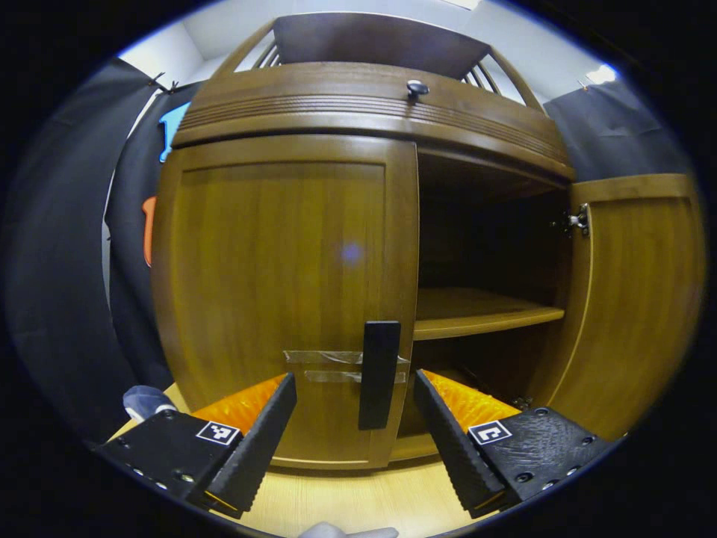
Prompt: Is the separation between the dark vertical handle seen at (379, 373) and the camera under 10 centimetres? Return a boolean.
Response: False

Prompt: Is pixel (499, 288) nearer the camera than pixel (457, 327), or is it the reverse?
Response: pixel (457, 327)

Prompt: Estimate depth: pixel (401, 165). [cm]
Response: 20.4

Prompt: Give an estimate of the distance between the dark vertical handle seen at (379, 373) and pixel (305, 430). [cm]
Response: 14.6

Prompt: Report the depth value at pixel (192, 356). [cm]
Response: 20.2

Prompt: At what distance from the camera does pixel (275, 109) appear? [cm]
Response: 18.2

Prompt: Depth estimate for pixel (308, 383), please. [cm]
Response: 21.7

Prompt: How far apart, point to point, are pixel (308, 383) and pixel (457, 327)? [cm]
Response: 16.6

